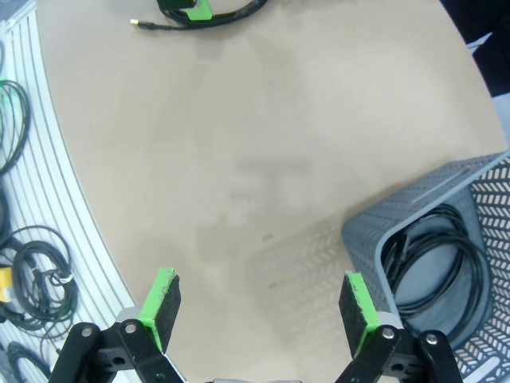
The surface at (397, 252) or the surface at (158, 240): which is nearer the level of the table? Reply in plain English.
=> It's the surface at (158, 240).
